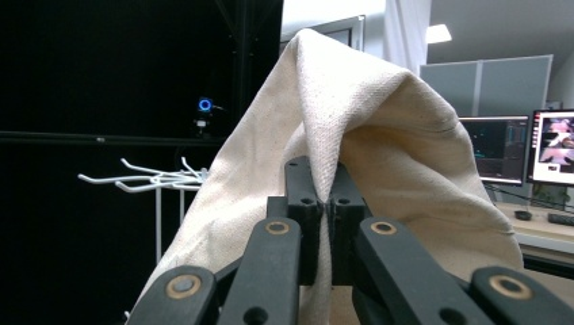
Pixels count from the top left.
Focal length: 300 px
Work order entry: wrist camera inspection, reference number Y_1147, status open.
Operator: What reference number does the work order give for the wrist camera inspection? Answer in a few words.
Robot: Y_1147
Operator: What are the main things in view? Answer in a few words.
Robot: Black gripper, cream cloth item, white rack, monitors, desk
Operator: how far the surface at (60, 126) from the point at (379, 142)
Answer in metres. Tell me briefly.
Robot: Just about 1.25 m.
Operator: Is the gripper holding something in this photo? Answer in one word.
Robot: Yes
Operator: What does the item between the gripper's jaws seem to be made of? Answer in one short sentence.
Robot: It seems to be made of woven fabric, such as canvas.
